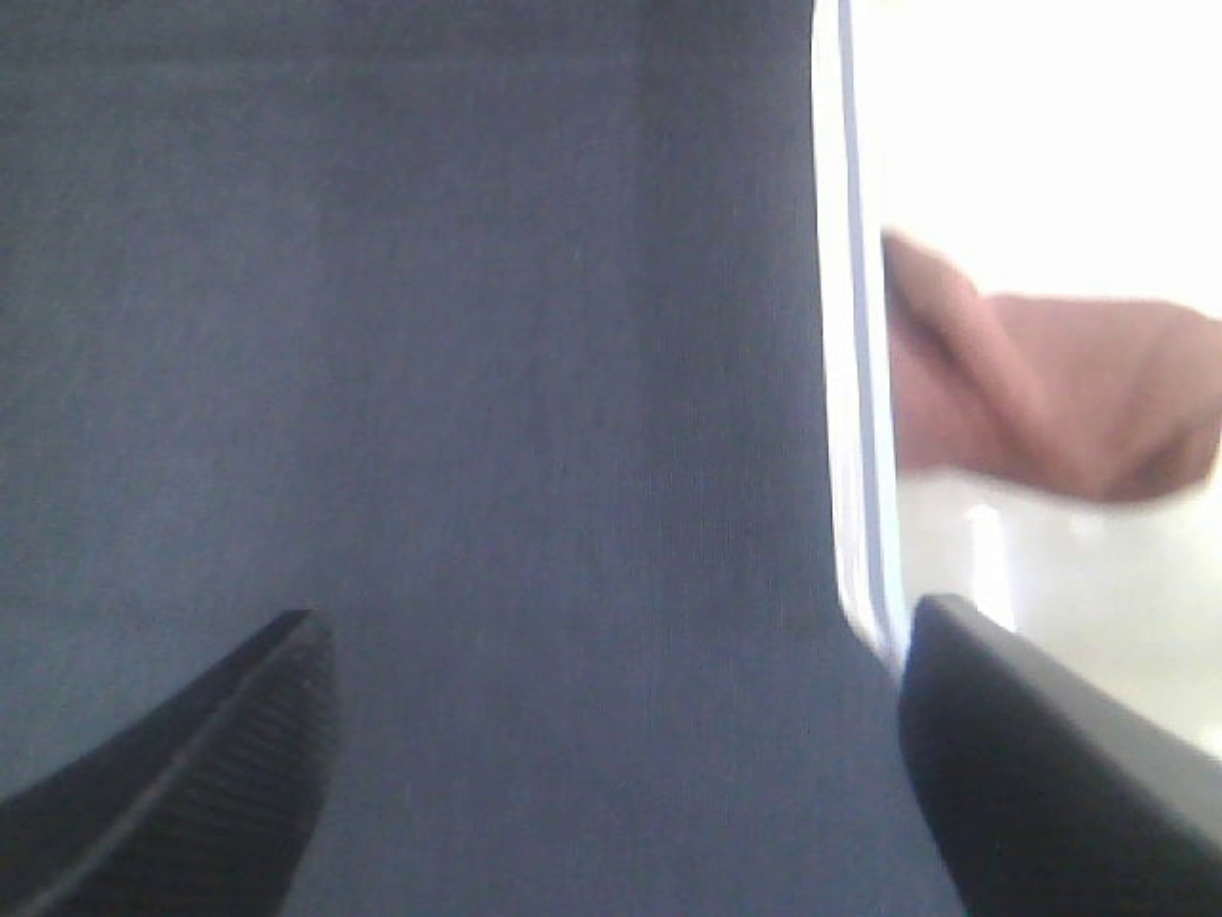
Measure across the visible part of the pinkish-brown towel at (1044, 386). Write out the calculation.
True size ~ 8.8 cm
Edge pixels: (1028, 487), (1059, 296)
Size in pixels = sqrt((1059 - 1028)**2 + (487 - 296)**2) = 193 px
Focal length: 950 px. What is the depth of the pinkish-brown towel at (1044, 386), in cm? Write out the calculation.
Depth = focal length * true size / size in pixels = 950 * 8.8 / 193 = 43.3 cm
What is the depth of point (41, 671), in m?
0.465
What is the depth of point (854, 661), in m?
0.420
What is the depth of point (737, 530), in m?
0.436
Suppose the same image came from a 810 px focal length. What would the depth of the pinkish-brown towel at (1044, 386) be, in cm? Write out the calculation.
Depth = focal length * true size / size in pixels = 810 * 8.8 / 193 = 36.9 cm
